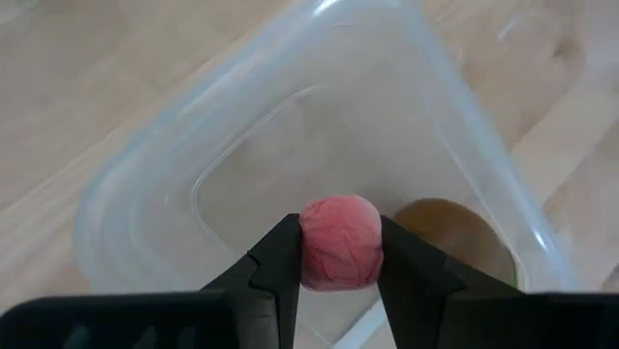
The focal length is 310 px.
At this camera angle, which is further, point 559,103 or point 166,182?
point 559,103

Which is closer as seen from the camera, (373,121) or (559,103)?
(373,121)

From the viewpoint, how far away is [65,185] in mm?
118

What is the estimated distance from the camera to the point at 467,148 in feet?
0.580

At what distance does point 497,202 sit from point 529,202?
27mm

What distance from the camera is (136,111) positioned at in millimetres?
123

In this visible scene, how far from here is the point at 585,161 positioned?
0.210 meters

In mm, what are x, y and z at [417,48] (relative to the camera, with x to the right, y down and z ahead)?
(56, -65, 161)

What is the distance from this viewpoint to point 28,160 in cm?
11.4

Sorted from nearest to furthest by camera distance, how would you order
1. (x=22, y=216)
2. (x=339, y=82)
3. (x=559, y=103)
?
(x=22, y=216)
(x=339, y=82)
(x=559, y=103)

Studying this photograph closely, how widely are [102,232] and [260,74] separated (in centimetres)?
9.1

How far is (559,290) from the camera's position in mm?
212

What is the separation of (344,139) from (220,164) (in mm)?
59

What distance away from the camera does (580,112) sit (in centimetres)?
20.4

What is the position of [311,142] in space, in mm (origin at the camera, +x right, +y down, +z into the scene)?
(1, -15, 147)

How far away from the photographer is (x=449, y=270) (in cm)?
6.6

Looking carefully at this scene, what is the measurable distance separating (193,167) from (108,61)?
5.0cm

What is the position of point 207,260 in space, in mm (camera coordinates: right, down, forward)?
(-44, 37, 136)

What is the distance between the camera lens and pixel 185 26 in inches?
4.98

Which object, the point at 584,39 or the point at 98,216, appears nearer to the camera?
the point at 98,216

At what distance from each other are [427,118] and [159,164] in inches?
5.22

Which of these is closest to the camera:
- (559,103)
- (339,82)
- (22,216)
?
(22,216)

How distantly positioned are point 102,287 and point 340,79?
13.5 cm
